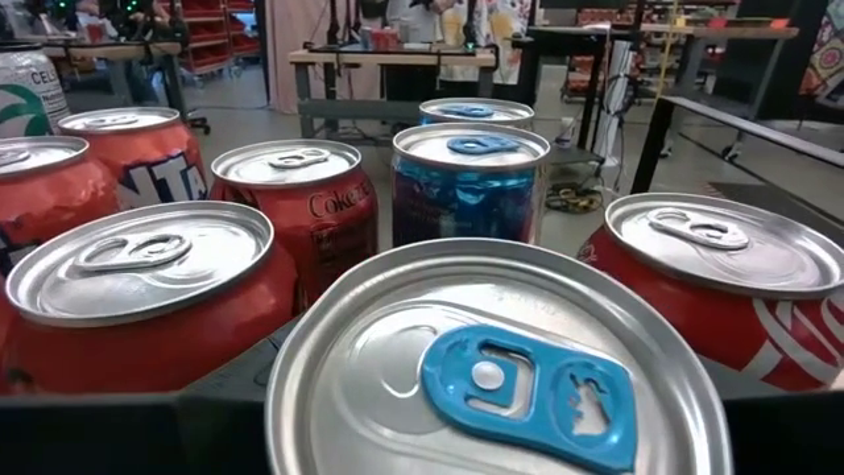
Q: What offset, measured in the gripper's frame, separates the fingertips from the red Coke can at pixel <733, 269>? (Unit: inches)
A: right 2.4 in, up 0.5 in and back 0.3 in
Q: Could you estimate how far the silver can at pixel <33, 106> is from the fingertips of the gripper? (Unit: inches)
A: around 9.5 in
